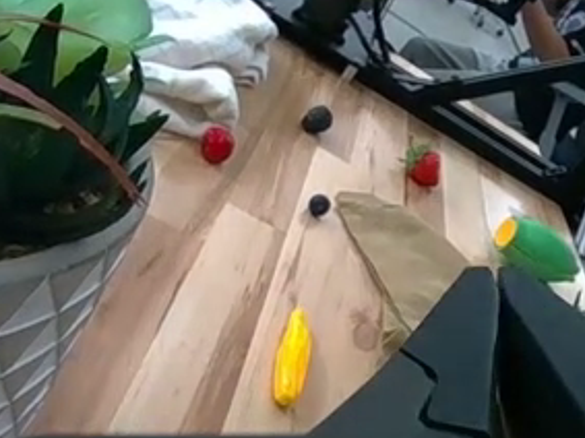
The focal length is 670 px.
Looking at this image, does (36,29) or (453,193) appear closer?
(36,29)

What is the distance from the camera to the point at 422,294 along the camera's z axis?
473 mm

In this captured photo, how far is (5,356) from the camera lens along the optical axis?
17.9cm

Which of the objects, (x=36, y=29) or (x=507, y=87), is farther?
(x=507, y=87)

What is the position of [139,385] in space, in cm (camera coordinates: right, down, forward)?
(-6.4, 7.2, 31.9)

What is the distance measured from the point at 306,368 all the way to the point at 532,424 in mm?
290

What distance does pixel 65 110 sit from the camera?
0.526ft

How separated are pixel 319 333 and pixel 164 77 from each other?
20.5 cm

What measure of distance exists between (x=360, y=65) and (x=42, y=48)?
0.605 m

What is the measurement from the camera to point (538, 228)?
576 mm

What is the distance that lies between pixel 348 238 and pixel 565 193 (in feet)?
1.372

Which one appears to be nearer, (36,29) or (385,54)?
(36,29)

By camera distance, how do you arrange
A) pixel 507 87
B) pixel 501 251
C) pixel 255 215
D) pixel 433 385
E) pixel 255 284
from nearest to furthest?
pixel 433 385 → pixel 255 284 → pixel 255 215 → pixel 501 251 → pixel 507 87

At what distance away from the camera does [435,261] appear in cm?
51.3

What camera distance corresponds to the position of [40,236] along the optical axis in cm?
16.6

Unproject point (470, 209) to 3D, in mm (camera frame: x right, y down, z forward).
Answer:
(174, -9, 640)

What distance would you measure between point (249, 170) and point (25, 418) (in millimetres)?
294

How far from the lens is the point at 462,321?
0.267 feet

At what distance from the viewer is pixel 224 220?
0.437 meters

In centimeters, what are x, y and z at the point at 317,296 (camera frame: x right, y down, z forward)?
(1.7, 4.7, 42.1)

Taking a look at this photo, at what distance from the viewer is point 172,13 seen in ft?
1.787

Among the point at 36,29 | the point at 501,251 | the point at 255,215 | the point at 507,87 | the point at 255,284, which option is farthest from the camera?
the point at 507,87

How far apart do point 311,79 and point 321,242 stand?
0.885 feet
